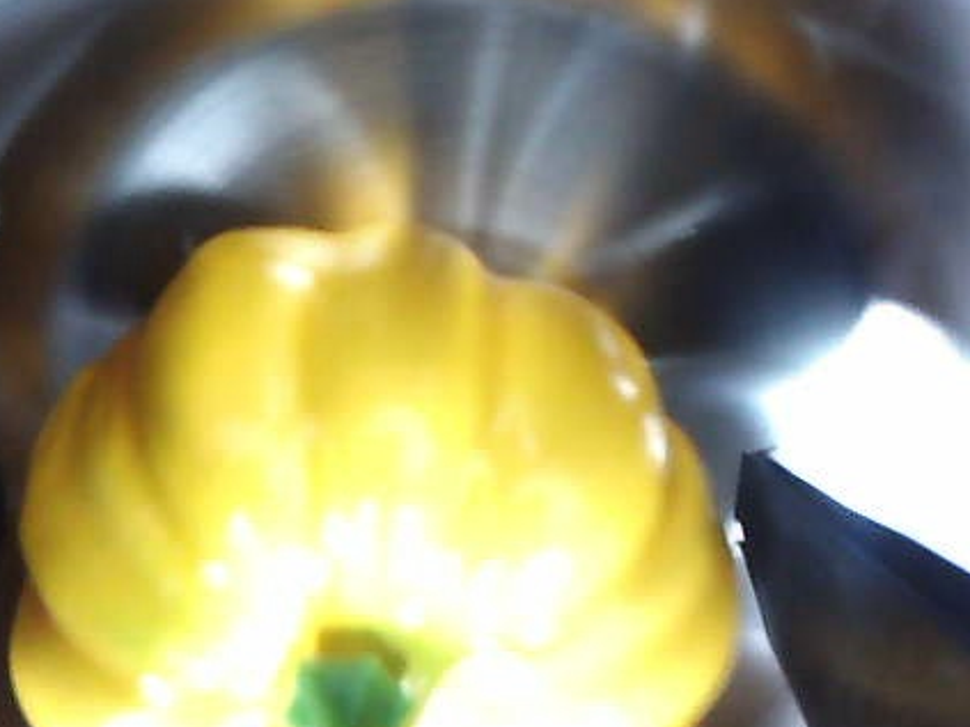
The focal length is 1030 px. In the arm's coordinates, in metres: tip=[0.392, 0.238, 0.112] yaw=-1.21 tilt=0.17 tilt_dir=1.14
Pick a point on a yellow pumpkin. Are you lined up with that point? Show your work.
Yellow pumpkin: pixel (374, 457)
Going straight down, the gripper lands at: (377, 493)
Offset right in the image ≈ 0.003 m
Offset up in the image ≈ 0.020 m
Image right, in the arm's axes = (cos(yaw), sin(yaw)) = (cos(-1.21), sin(-1.21)) = (0.353, -0.936)
Image up, in the arm's axes = (-sin(yaw), cos(yaw)) = (0.936, 0.353)
Move = offset right · image right + offset up · image up = 0.003 · (0.353, -0.936) + 0.020 · (0.936, 0.353) = (0.020, 0.004) m
Target = tip + move = (0.392, 0.238) + (0.020, 0.004) = (0.412, 0.242) m
Length of the move = √(0.020² + 0.004²) = 0.02040 m
Lined up (within 0.02 m)? 0.02040 ≥ 0.02, so no
